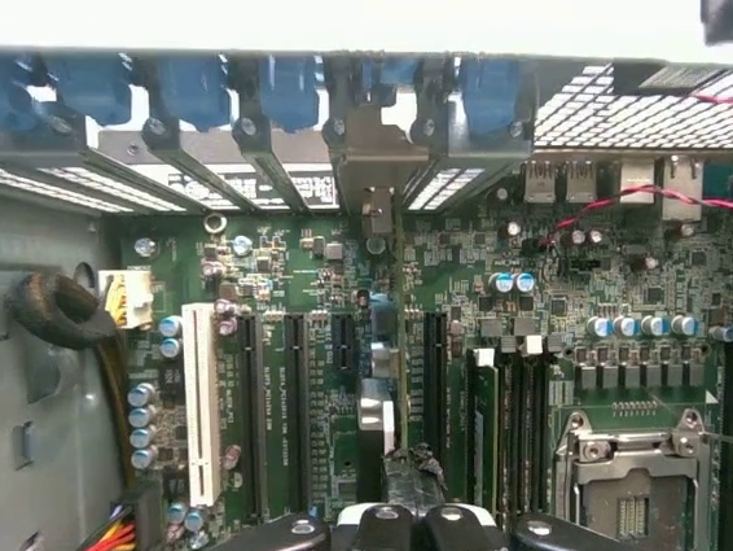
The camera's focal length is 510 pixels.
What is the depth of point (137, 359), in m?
0.222
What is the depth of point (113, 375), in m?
0.215
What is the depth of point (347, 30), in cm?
7.4
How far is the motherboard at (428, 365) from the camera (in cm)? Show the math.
Real size ≈ 27.3 cm
Edges: (129, 358), (722, 372)
Apparent size = √((722 − 129)² + (372 − 358)²) = 593 px
Distance from the camera = focal length × real size ÷ apparent size = 510 × 27.3 ÷ 593 = 23.5 cm
